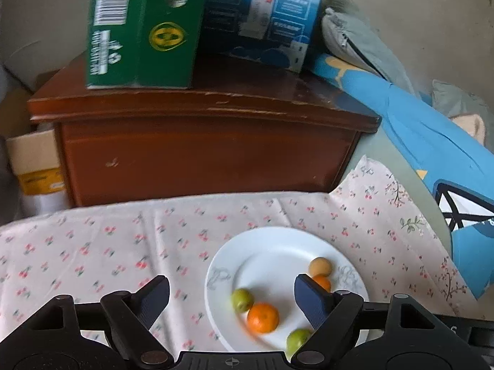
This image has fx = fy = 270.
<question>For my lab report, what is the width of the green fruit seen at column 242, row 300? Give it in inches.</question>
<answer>About 0.9 in, judging by the image.</answer>
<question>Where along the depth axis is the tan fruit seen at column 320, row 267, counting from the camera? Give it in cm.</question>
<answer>It's about 31.8 cm away.</answer>
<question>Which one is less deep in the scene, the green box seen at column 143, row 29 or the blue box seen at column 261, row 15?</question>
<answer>That's the green box.</answer>
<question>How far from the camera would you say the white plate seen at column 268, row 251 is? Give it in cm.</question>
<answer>It's roughly 33.7 cm from the lens.</answer>
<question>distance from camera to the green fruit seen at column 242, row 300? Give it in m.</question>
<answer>0.257 m, roughly.</answer>
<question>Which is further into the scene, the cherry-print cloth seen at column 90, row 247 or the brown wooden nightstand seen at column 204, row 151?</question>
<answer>The brown wooden nightstand is the more distant one.</answer>
